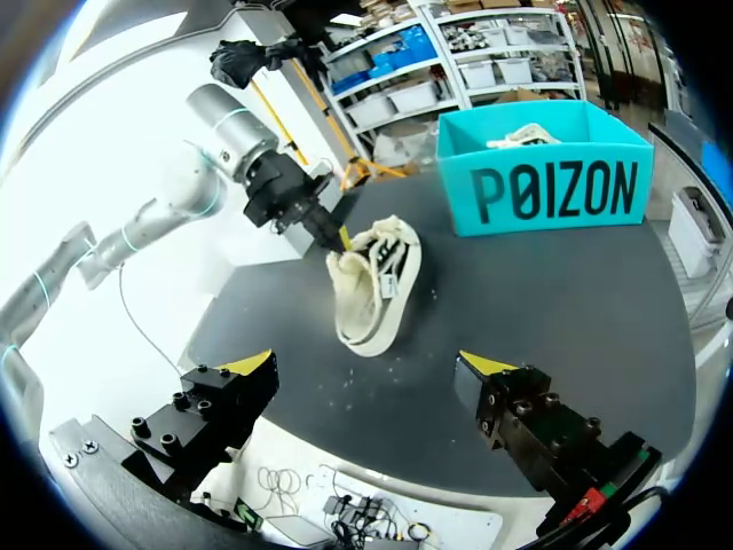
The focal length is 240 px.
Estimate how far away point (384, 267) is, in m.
0.347
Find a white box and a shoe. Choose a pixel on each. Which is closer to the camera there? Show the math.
White box: pixel (474, 77), depth: about 136.7 cm
Shoe: pixel (375, 274), depth: about 33.4 cm
Compare the depths: 33.4 < 136.7
Answer: shoe
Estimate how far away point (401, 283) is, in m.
0.354
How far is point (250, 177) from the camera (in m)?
0.299
